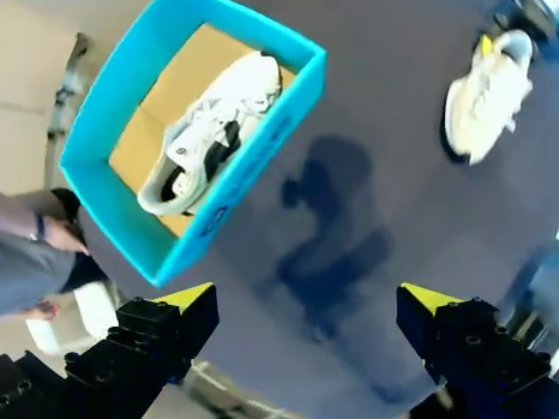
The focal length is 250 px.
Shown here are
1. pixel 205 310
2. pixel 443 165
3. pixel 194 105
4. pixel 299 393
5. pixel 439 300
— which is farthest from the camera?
pixel 299 393

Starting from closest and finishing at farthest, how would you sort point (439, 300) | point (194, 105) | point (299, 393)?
1. point (439, 300)
2. point (194, 105)
3. point (299, 393)

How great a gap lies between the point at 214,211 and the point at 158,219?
193 millimetres

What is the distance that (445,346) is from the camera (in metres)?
0.06

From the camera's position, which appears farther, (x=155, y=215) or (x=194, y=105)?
(x=155, y=215)

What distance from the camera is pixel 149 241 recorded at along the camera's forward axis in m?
0.38

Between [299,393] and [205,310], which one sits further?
[299,393]

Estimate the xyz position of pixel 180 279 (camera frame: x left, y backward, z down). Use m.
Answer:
(0.199, -0.467, 0.139)

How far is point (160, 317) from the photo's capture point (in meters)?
0.07

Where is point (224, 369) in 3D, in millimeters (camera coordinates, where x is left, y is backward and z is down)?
(134, -490, 365)

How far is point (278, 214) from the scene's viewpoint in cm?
42.0

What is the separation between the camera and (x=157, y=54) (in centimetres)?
36.7

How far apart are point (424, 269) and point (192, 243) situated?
15.26 inches

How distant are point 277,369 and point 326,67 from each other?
23.41 inches

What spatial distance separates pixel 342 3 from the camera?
0.35 m

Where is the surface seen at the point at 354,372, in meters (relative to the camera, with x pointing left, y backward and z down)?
(-0.148, -0.445, 0.354)

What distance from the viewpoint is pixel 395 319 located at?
41.7cm

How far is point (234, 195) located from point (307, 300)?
227mm

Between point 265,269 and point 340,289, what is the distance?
0.14 meters

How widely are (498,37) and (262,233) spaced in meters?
0.57

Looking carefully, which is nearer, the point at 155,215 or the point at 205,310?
the point at 205,310

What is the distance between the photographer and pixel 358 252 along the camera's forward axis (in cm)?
41.0

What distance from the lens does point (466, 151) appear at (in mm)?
311
